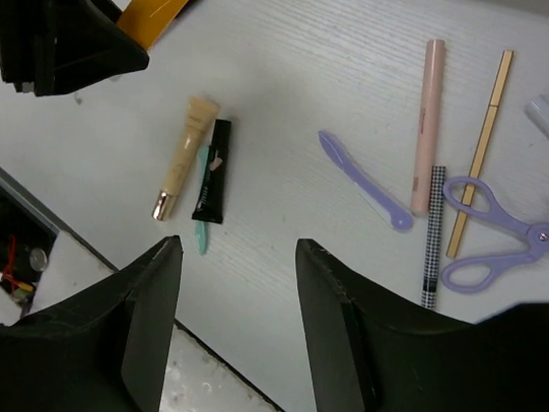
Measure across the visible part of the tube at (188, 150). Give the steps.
Actual size ≈ 12.4 cm
Edges: (166, 219), (205, 101)
Size in pixels = √((205 - 166)² + (219 - 101)²) = 124 px
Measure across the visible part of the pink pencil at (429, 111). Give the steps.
Actual size ≈ 13.1 cm
Edges: (420, 214), (437, 39)
Size in pixels = √((437 - 420)² + (214 - 39)²) = 176 px
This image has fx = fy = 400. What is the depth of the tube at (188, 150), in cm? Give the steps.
Depth = focal length · actual size / size in pixels = 400 · 12.4 / 124 = 40.0 cm
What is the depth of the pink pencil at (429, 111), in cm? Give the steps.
Depth = focal length · actual size / size in pixels = 400 · 13.1 / 176 = 29.8 cm
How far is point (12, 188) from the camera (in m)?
0.524
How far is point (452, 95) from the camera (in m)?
0.297
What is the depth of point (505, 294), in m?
0.280
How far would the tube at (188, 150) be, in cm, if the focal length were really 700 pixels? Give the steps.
Depth = focal length · actual size / size in pixels = 700 · 12.4 / 124 = 70.0 cm
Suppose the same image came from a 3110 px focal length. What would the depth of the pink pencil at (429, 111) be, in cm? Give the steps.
Depth = focal length · actual size / size in pixels = 3110 · 13.1 / 176 = 231.5 cm
